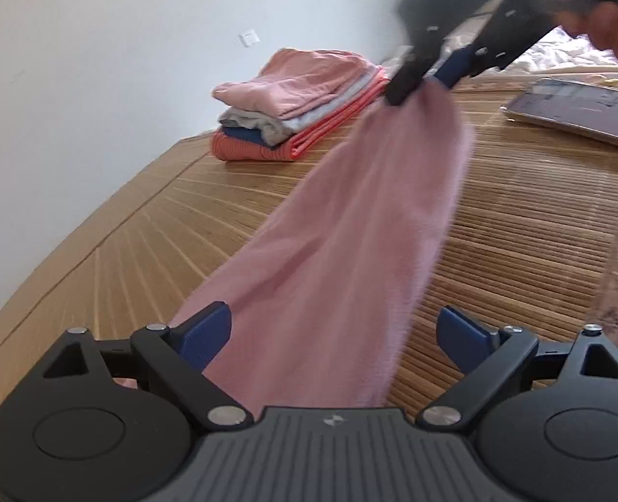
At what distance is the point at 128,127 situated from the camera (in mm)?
1504

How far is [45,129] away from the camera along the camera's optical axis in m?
1.28

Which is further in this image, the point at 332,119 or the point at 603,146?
the point at 332,119

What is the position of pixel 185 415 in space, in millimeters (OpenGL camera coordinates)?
(-26, -34, -66)

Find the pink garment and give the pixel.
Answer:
(337, 254)

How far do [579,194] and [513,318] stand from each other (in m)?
0.10

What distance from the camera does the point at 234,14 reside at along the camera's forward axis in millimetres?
1651

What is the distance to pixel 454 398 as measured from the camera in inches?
2.56

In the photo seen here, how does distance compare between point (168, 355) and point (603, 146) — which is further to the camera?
point (603, 146)

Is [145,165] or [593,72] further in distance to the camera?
[145,165]

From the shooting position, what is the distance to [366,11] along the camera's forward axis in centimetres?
211.8

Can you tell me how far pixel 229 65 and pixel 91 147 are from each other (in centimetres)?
82.4

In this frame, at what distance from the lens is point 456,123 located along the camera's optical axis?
0.21m

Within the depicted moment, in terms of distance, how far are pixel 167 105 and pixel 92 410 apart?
1.82 m

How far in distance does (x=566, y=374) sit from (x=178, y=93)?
1874 millimetres

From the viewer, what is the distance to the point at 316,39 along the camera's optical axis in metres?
1.96

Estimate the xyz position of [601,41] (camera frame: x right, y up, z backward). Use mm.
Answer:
(147, 104, -116)

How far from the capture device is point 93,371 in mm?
72
